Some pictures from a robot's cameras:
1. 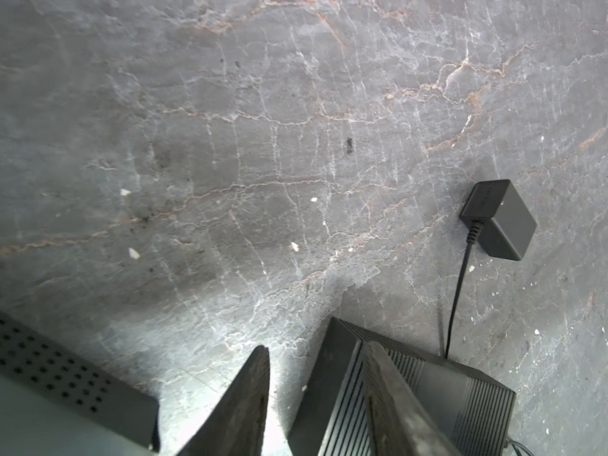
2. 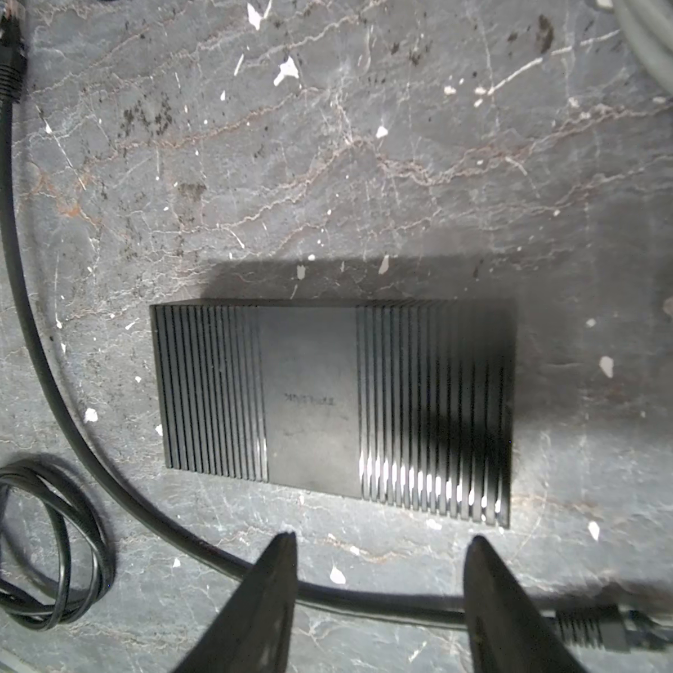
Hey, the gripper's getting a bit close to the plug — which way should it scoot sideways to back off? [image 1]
left
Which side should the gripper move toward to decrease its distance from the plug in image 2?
left
